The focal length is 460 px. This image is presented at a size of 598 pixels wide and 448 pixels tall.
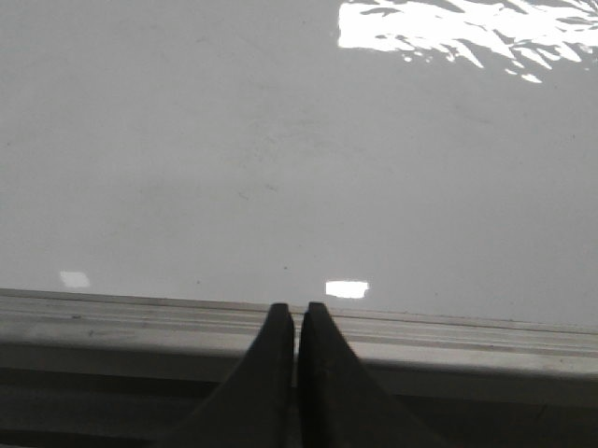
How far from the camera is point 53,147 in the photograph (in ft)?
0.678

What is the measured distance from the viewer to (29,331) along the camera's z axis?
0.168 m

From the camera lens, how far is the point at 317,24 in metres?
0.207

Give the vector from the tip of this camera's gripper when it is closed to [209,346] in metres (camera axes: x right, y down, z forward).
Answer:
(-0.033, 0.020, 0.056)

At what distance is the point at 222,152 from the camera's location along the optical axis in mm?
204

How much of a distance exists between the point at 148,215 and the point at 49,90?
0.237 feet

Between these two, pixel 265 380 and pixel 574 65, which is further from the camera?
pixel 574 65

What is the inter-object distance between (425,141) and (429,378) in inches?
3.81

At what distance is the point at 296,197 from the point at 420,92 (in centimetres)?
7.1

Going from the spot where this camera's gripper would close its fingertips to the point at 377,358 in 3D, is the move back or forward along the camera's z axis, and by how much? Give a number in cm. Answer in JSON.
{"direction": "forward", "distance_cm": 5.7}

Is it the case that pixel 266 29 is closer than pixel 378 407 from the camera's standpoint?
No

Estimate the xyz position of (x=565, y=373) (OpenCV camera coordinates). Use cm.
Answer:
(9.9, 6.3, 17.3)

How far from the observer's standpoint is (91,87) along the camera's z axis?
20.8 centimetres

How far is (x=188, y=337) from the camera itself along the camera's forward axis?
174 millimetres

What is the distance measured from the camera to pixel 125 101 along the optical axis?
20.7 centimetres

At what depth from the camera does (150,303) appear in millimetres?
190

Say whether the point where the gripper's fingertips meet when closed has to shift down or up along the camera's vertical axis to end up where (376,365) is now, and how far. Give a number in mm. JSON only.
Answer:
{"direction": "down", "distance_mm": 27}

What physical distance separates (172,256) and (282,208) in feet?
0.172

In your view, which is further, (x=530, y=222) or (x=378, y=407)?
(x=530, y=222)

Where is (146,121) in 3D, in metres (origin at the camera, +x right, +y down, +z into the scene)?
(-0.068, -0.037, 0.206)

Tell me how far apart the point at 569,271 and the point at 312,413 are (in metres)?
0.156

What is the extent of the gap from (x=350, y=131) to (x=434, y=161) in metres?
0.039

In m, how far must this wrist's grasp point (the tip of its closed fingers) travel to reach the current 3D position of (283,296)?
0.081

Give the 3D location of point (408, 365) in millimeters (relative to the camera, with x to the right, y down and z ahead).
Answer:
(41, 60, 173)

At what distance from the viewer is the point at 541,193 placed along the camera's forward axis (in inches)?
7.73
